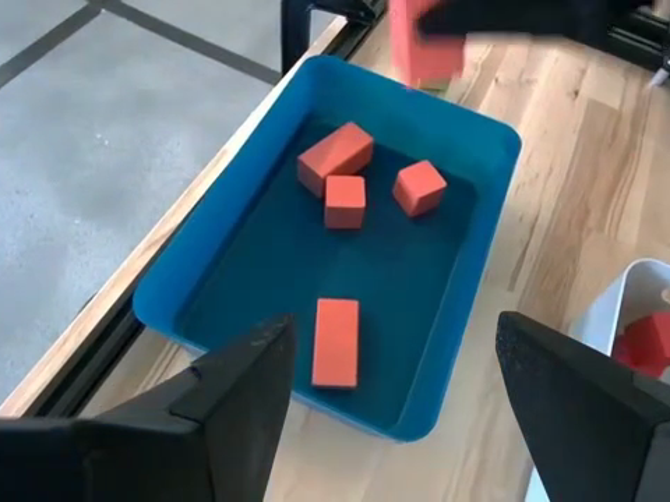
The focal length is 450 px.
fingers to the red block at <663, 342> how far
approximately 10in
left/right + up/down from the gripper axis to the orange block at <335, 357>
1in to the left, 4in down
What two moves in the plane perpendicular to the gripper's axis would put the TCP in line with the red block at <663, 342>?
7in to the right, 4in down
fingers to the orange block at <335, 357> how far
approximately 8in
